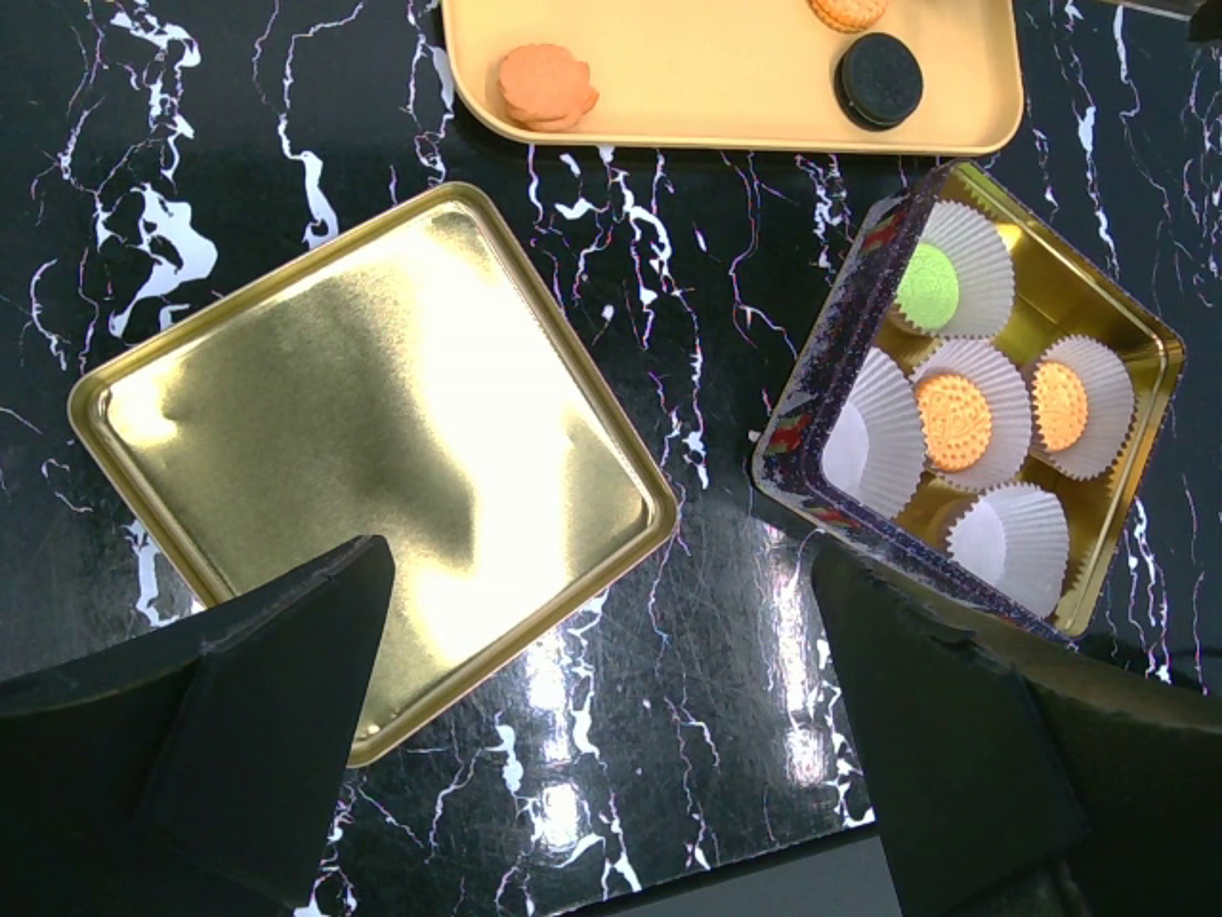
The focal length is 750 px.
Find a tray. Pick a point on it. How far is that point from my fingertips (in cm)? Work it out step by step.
Where the fingertips would meet: pixel (604, 562), depth: about 14.9 cm
Tray: pixel (396, 386), depth: about 30.3 cm
Ahead = object depth - fingertip depth = 30.3 - 14.9 = 15.4 cm
Right of the fingertips: about -8.7 cm
Down from the fingertips: about -5.1 cm
Total distance = sqrt(ahead^2 + right^2 + down^2) = sqrt(15.4^2 + (-8.7)^2 + (-5.1)^2) = 18.4 cm
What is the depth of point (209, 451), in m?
0.281
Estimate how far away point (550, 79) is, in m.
0.309
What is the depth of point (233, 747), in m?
0.087
